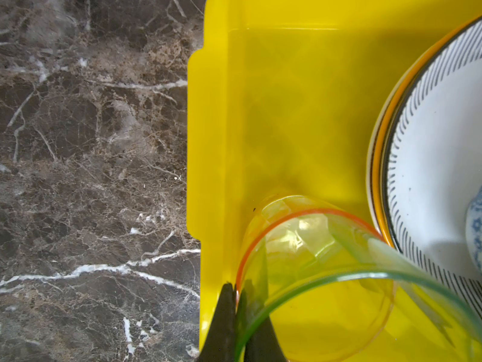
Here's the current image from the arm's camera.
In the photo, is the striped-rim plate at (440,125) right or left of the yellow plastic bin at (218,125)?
right
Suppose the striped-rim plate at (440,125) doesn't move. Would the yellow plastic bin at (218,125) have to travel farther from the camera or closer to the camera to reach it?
farther
